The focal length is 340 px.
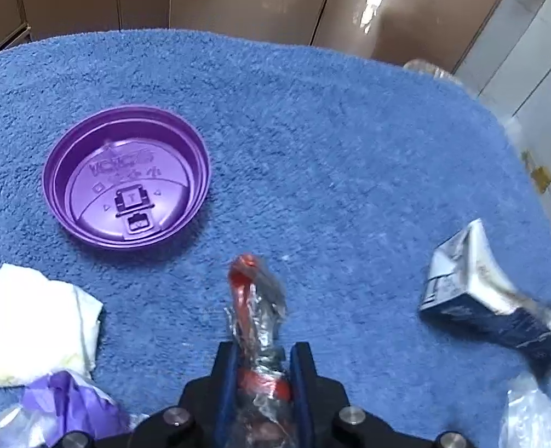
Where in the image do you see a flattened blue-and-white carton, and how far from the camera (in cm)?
(504, 312), 13.8 cm

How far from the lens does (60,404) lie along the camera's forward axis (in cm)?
8.3

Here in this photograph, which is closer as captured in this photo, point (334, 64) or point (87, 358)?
point (87, 358)

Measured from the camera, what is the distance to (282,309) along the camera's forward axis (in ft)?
0.404

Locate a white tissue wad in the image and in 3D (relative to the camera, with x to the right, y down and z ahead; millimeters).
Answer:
(32, 328), at (-102, 41, 109)

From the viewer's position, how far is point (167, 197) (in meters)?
0.162

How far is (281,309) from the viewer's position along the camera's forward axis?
123 mm

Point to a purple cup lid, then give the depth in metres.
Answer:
(128, 183), 0.163 metres

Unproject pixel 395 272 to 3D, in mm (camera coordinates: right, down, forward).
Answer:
(67, 26, 177)

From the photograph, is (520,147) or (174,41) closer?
(174,41)

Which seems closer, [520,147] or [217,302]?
[217,302]

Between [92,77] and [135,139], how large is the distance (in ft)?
0.300

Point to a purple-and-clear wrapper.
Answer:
[51,415]

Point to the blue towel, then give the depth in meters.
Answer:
(323, 124), 0.226 meters

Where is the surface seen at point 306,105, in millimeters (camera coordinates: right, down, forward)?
(22, -86, 233)

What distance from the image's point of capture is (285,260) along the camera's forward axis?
16.6 centimetres

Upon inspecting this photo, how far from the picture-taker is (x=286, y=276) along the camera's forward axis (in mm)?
162

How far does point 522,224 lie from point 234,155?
241 millimetres

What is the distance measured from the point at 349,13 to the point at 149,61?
0.826 meters

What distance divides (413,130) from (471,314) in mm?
160

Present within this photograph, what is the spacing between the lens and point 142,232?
149 millimetres

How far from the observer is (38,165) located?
0.163 m
